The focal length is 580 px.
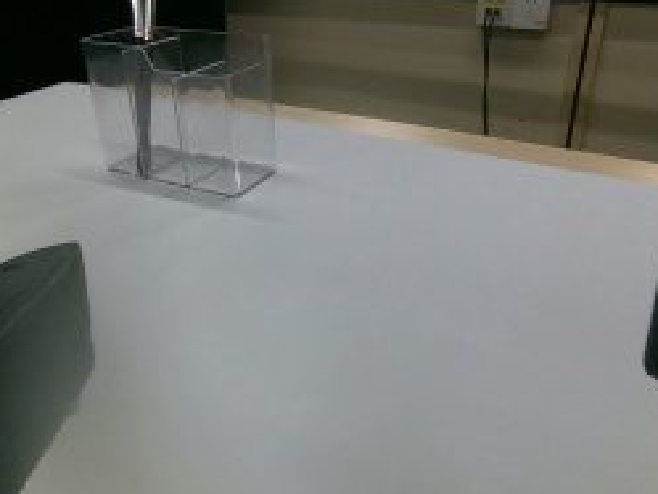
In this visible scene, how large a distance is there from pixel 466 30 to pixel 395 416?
140.0cm

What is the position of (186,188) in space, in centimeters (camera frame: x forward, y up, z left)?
(41.3, 4.2, 10.4)

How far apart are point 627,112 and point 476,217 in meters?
1.23

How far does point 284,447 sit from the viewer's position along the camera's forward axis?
214 millimetres

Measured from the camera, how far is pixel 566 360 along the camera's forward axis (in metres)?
0.25

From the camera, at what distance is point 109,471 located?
0.21 metres

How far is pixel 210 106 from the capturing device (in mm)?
367

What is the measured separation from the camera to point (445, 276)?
1.014ft

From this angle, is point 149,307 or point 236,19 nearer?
point 149,307

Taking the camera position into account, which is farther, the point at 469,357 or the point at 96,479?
the point at 469,357

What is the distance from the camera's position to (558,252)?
0.33 meters

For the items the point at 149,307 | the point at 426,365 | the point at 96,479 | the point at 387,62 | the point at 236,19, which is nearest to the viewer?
the point at 96,479

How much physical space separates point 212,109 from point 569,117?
1287mm

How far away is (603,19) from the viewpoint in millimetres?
1307

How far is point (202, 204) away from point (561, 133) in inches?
51.11

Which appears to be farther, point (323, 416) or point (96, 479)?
point (323, 416)

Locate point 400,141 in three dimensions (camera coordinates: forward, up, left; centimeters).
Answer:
(48.7, 9.0, -6.0)

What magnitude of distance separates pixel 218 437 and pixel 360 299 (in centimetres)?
10.5

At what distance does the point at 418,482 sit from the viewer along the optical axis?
0.20 meters

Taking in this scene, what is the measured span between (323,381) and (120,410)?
0.271 feet

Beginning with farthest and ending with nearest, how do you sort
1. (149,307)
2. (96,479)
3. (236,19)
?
(236,19)
(149,307)
(96,479)

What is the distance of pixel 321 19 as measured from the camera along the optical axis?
63.32 inches

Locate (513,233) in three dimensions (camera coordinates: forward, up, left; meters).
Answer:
(0.347, 0.008, -0.111)
